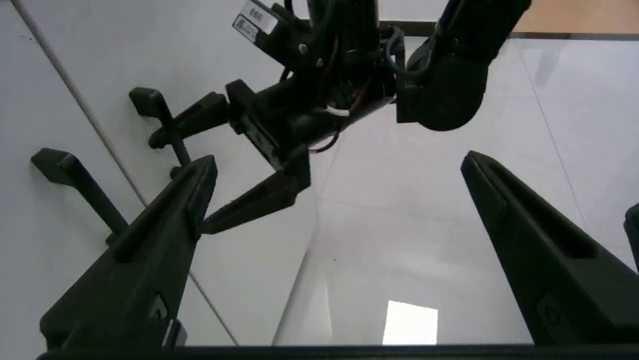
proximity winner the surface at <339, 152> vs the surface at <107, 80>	The surface at <107, 80>.
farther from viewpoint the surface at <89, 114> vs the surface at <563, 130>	The surface at <563, 130>.
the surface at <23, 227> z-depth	8 inches.
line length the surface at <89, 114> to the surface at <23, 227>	4 inches.
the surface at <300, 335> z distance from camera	30 inches.
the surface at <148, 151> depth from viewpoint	12 inches.
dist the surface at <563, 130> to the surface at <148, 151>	54 inches.
